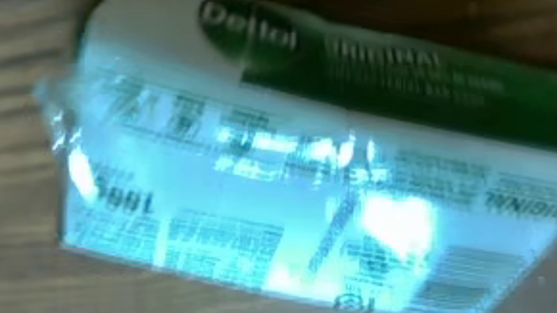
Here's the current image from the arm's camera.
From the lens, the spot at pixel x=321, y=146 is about 9.3 centimeters away.
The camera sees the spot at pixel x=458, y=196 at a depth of 9.8 centimeters.
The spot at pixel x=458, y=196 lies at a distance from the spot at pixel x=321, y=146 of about 2.3 centimeters.
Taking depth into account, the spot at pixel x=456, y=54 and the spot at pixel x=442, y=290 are 4.2 centimeters apart.
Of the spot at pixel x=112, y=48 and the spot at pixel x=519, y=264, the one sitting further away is the spot at pixel x=519, y=264.
